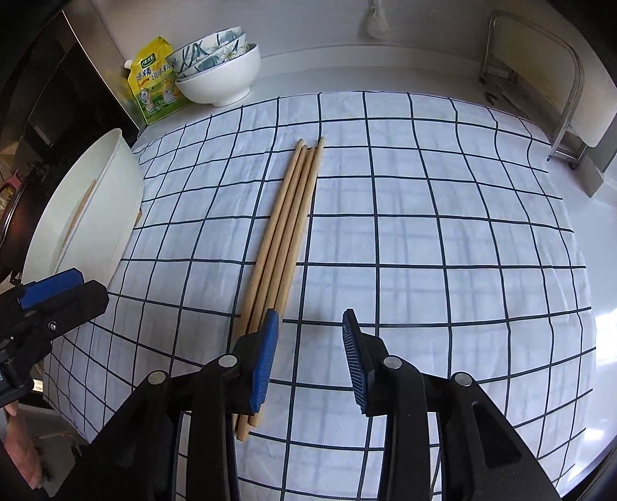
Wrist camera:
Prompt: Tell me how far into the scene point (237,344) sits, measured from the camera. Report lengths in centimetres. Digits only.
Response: 9.0

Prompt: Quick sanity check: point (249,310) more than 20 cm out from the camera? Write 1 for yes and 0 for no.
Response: 0

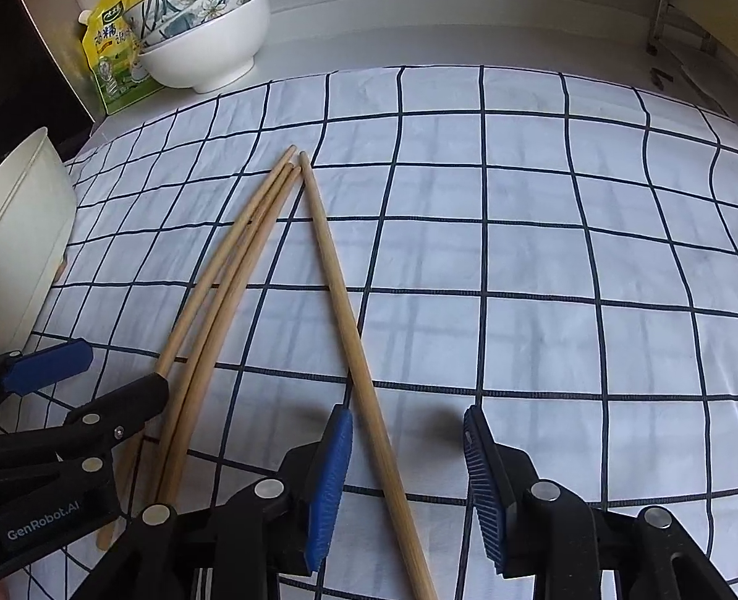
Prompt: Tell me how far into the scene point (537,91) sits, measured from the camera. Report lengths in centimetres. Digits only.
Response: 16.9

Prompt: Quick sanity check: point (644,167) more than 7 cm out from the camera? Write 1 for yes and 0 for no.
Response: 1

